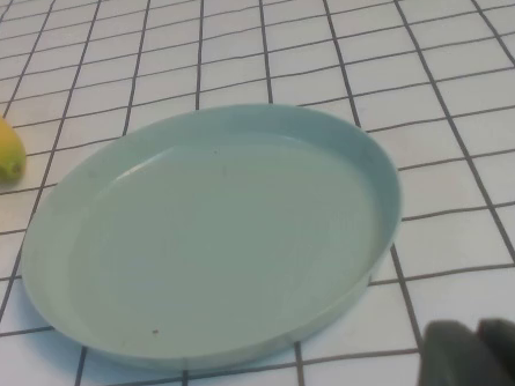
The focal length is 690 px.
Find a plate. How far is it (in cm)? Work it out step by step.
Location: (219, 232)
Endpoints: (26, 285), (400, 191)
Apparent size = √((400 − 26)² + (285 − 191)²) = 386 px
Physical size ≈ 17.9 cm
Distance from the camera = focal length × physical size ÷ apparent size = 690 × 17.9 ÷ 386 = 32.0 cm
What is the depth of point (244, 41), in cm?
50.4
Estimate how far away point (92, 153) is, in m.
0.432
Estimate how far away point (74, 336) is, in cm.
29.7
